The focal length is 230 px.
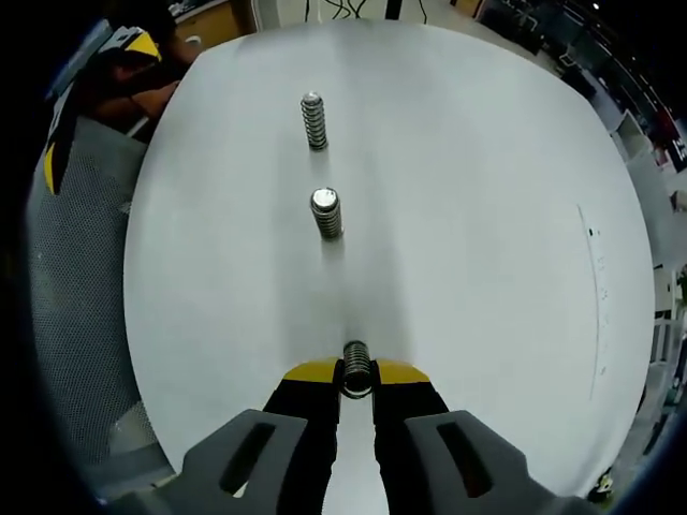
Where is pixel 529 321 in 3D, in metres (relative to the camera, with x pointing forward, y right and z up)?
(0.156, 0.162, -0.054)

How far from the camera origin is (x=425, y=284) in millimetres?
159

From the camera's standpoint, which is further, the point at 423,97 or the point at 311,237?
the point at 423,97

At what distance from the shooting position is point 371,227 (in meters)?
0.165

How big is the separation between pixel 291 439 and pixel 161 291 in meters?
0.188

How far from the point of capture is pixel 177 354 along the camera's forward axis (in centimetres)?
14.1

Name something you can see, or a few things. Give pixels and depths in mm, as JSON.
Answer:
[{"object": "table", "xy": [484, 216], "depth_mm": 171}]

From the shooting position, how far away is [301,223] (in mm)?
164

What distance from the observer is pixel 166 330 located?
144 mm

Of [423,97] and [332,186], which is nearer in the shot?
[332,186]

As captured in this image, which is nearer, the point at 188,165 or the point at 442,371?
the point at 442,371

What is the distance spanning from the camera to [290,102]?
18.8cm

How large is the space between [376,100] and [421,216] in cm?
13.7

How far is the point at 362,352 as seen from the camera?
13.3 centimetres

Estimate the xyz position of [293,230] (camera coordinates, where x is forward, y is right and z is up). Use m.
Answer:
(0.163, -0.043, 0.023)

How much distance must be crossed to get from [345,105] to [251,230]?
15.1 cm

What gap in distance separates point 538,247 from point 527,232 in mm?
20

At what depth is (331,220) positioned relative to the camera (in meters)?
0.122
